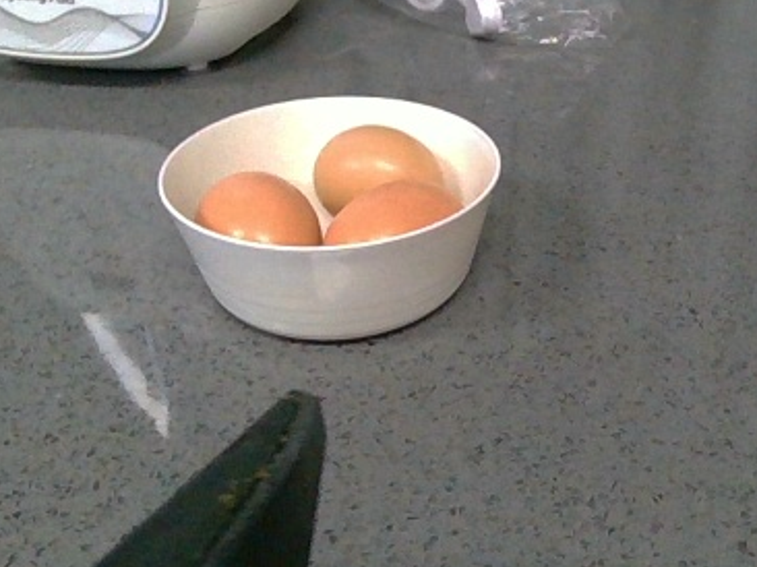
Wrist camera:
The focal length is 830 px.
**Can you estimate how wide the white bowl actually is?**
9.7 centimeters

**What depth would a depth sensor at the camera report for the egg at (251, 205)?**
27.8 centimeters

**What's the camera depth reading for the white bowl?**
25.7 centimeters

